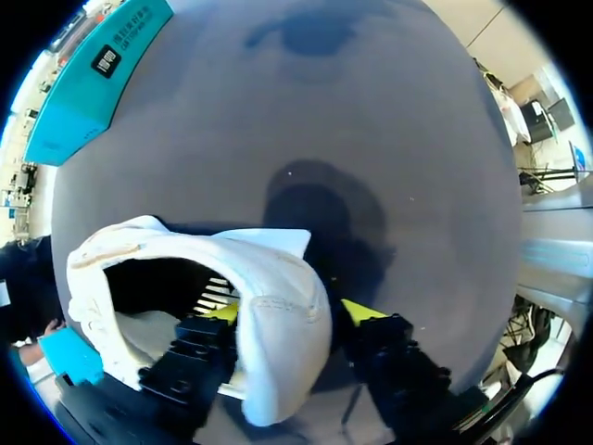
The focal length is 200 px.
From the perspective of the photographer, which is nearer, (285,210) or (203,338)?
(203,338)

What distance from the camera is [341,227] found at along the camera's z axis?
0.155 m

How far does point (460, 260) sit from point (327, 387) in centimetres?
19.5

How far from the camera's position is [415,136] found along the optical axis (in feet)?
0.498

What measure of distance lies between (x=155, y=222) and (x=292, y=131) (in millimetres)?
153

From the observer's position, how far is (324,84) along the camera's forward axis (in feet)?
0.510

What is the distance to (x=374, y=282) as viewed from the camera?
0.154 meters

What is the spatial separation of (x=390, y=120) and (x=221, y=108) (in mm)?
165

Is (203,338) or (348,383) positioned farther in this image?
(348,383)

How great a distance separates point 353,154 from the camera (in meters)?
0.155

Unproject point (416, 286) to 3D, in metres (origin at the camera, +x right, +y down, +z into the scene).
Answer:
(0.113, 0.055, 0.152)

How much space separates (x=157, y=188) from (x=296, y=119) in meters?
0.154

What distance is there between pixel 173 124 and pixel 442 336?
38.3 centimetres

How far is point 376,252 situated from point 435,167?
106 millimetres

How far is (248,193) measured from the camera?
0.158 meters

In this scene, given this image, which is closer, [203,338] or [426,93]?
[203,338]

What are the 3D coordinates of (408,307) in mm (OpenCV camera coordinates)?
(107, 76, 152)

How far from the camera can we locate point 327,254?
156 millimetres

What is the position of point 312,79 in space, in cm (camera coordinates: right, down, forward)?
(1.8, -14.8, 15.6)

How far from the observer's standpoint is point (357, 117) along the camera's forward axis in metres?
0.154

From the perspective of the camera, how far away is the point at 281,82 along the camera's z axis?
15.7 centimetres
